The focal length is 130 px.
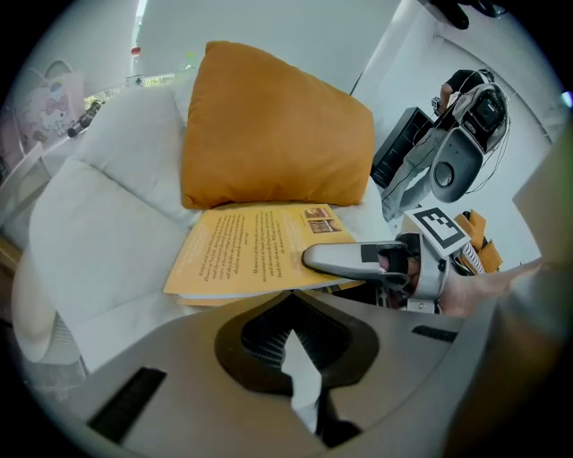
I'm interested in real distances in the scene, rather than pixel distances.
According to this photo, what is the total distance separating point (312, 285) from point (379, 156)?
205.2 centimetres

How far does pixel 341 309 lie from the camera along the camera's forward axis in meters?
0.070

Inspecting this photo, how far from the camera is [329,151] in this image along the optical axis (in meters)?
0.265

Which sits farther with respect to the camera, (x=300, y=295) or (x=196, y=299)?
(x=196, y=299)

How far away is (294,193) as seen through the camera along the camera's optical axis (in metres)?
0.303

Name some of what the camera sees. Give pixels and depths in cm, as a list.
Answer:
- book (252, 255): 16.0 cm
- orange pillow (269, 126): 20.8 cm

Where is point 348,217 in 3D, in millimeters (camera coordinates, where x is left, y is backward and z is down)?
(-187, -397, -30)

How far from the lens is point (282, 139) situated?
0.223 meters

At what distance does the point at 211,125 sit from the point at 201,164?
0.069 metres

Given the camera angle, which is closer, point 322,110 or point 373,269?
point 373,269

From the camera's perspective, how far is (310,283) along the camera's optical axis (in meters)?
0.131

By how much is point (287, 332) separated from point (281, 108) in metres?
0.325

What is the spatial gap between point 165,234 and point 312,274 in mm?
228

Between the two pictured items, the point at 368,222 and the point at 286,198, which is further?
the point at 368,222

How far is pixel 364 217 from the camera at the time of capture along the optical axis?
39.1 cm

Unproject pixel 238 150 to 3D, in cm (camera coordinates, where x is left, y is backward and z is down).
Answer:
(8.6, -20.8, -13.4)

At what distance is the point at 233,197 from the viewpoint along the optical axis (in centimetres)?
25.4

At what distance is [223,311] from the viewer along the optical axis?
0.227 ft
